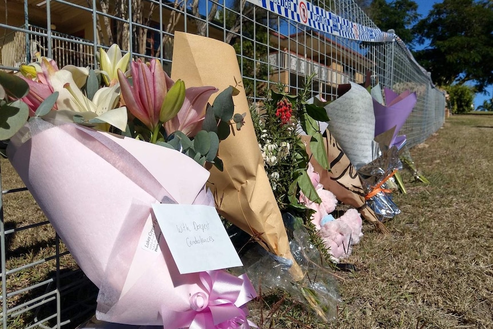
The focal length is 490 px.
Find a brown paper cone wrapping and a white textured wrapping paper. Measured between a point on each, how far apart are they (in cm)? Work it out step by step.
Brown paper cone wrapping: at (234, 150), depth ≈ 94.8 cm
White textured wrapping paper: at (353, 125), depth ≈ 151.1 cm
Gap across the image ≈ 36.9 cm
Depth gap = 151.1 - 94.8 = 56.3 cm
Total distance = sqrt(gap across the image^2 + depth gap^2) = sqrt(36.9^2 + 56.3^2) = 67.3 cm
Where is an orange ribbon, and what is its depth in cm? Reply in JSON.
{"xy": [379, 186], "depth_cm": 162.6}
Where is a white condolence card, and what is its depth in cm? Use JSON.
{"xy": [195, 238], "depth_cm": 77.8}
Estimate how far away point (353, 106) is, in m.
1.48
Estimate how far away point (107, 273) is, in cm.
75.0
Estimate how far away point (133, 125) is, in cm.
85.4
